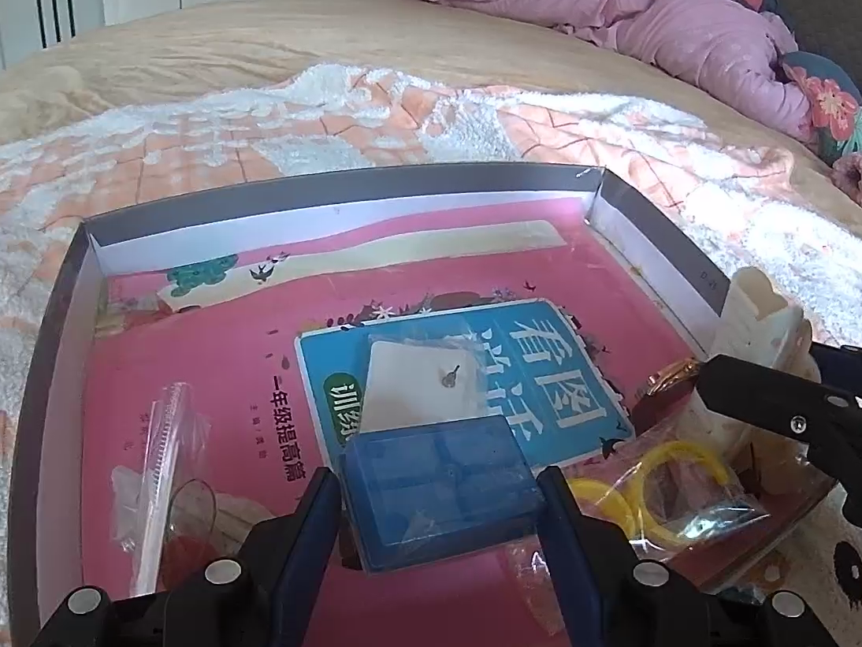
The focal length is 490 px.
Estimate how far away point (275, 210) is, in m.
0.23
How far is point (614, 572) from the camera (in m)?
0.08
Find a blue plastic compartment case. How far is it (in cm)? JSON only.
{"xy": [432, 492], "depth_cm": 10.4}
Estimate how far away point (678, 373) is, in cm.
17.6
